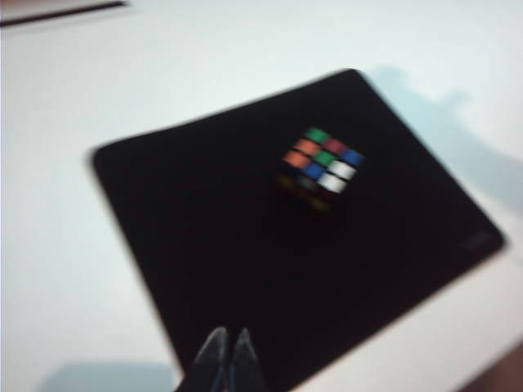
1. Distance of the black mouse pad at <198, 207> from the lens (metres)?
About 0.375 m.
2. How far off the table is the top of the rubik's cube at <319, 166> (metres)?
It reaches 0.062 m.
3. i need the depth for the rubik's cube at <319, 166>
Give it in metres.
Depth: 0.351 m.
